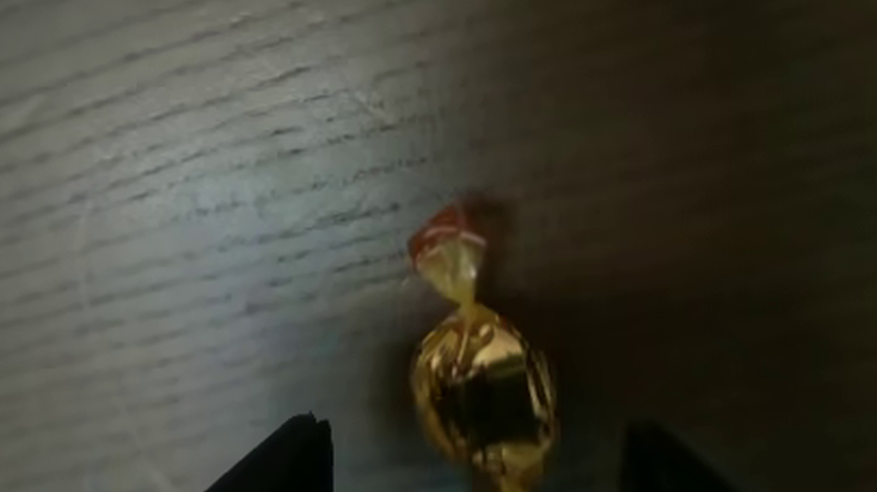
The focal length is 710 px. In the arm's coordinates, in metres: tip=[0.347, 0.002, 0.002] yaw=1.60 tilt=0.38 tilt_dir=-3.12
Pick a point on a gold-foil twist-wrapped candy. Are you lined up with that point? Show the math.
Gold-foil twist-wrapped candy: at (479, 391)
Where the gripper would land: (487, 421)
Offset right in the picture ≈ -0.002 m
Offset up in the picture ≈ 0.005 m
Picture right, in the arm's axes = (cos(yaw), sin(yaw)) = (cos(1.60), sin(1.60)) = (-0.029, 1.000)
Picture up, in the arm's axes = (-sin(yaw), cos(yaw)) = (-1.000, -0.029)
Move = offset right · picture right + offset up · picture up = -0.002 · (-0.029, 1.000) + 0.005 · (-1.000, -0.029) = (-0.005, -0.002) m
Goal = tip + move = (0.347, 0.002) + (-0.005, -0.002) = (0.342, 0.000) m
Length of the move = √((-0.005)² + (-0.002)²) = 0.005 m
Lined up (within 0.02 m)? 0.005 < 0.02, so yes
